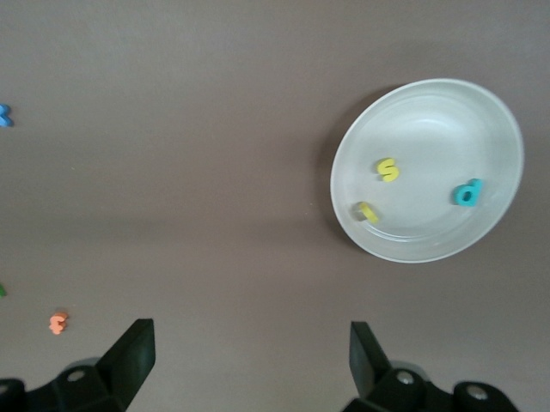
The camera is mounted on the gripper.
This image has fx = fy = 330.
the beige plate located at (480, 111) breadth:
20.0 centimeters
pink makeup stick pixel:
not in view
